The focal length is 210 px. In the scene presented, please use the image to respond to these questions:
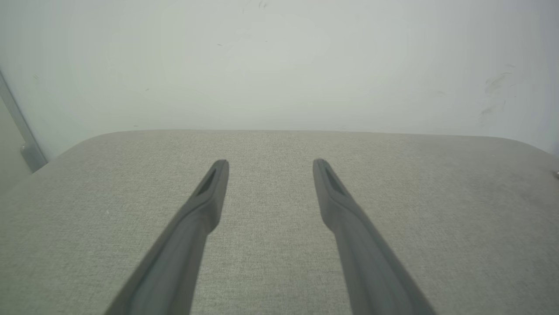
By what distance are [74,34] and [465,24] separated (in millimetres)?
1015

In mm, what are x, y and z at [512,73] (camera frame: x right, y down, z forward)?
(729, -238, 625)

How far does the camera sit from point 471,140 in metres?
0.49

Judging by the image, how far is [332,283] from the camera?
0.20 meters

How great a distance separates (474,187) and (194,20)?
65.6 cm

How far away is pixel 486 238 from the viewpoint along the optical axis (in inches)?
9.52

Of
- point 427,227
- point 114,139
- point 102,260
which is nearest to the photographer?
point 102,260

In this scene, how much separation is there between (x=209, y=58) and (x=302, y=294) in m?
0.56

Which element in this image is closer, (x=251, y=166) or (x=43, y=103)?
(x=251, y=166)

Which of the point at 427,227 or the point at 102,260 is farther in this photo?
the point at 427,227

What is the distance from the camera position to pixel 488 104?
67.4 cm

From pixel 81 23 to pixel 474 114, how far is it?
1.17 meters

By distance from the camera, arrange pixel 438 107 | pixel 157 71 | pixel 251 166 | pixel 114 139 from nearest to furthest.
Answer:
pixel 251 166 → pixel 114 139 → pixel 157 71 → pixel 438 107

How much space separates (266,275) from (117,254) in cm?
15.0

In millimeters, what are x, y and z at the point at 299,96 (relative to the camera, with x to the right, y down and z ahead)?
(63, -155, 625)

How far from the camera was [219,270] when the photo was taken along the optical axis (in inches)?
7.89

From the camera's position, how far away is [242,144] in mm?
416

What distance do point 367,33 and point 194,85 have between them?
0.48 m

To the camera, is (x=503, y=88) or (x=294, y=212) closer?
(x=294, y=212)

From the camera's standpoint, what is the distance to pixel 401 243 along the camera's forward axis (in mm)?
233

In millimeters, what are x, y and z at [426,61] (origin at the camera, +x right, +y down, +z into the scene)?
(421, -252, 594)

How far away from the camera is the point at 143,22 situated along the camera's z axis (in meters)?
0.51

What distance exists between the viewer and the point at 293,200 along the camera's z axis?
28.1 cm
